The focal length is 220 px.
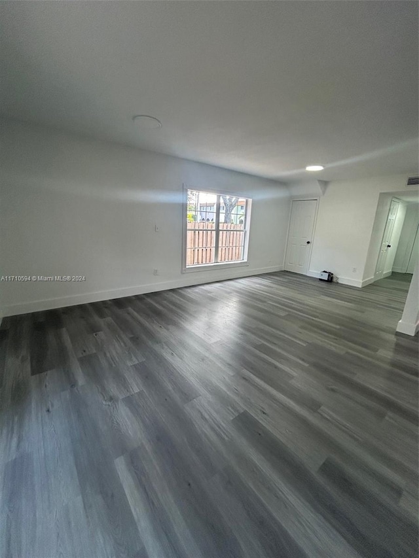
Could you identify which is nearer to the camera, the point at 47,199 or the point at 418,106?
the point at 418,106

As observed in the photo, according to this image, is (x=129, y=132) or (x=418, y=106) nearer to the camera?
(x=418, y=106)

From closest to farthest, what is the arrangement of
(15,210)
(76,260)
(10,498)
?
(10,498) → (15,210) → (76,260)

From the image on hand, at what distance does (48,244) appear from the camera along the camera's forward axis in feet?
9.83

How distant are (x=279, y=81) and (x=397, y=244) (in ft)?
23.5

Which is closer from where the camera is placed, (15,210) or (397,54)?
(397,54)

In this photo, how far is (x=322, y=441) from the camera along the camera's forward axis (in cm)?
138

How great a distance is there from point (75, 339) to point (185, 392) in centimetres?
147

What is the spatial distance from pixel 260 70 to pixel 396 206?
5.91m

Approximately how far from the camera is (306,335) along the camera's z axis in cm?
274

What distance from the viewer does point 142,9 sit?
117 cm

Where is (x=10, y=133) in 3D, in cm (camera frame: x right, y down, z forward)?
(-238, -175, 258)

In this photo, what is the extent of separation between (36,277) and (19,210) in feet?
2.90

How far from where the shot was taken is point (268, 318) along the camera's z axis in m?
3.17

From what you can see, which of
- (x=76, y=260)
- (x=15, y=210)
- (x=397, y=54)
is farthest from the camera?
(x=76, y=260)

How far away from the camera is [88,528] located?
0.93 metres

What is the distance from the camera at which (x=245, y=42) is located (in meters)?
1.34

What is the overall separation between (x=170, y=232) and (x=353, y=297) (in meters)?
3.88

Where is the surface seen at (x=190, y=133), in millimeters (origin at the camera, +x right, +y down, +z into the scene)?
(-244, -1834, 2713)

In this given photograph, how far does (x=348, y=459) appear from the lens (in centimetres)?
128

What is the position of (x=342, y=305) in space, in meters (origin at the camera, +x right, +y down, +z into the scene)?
(2.38, 0.48, 3.86)

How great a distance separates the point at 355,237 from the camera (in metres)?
5.04

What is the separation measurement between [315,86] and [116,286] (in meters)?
3.55
